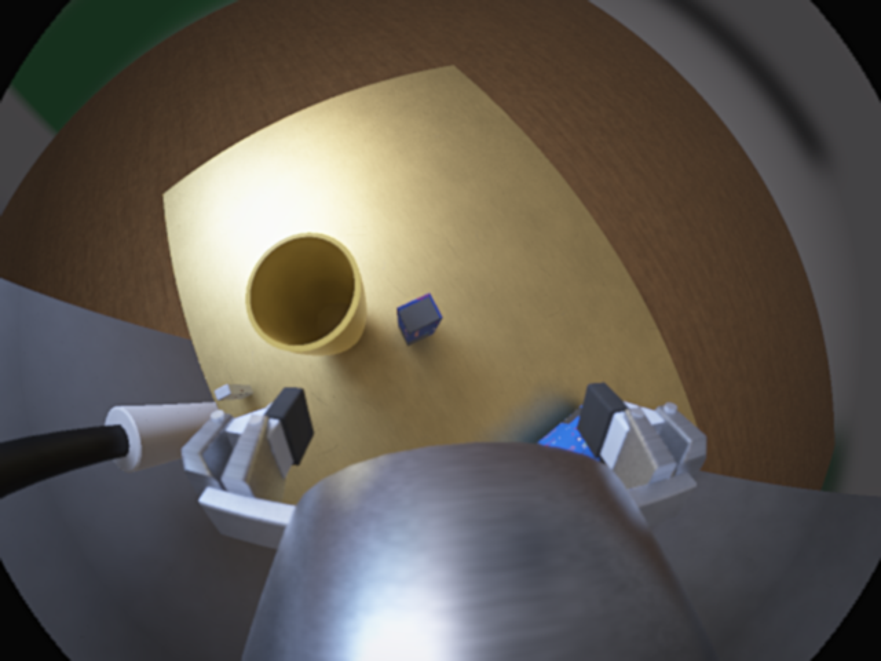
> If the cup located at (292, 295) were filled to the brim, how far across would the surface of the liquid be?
76 mm.
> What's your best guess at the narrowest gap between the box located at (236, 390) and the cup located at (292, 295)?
84 mm.
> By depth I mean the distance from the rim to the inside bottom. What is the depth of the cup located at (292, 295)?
126 mm.
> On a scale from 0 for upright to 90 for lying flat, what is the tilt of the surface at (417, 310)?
90°.
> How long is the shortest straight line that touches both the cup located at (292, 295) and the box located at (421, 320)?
24 mm.
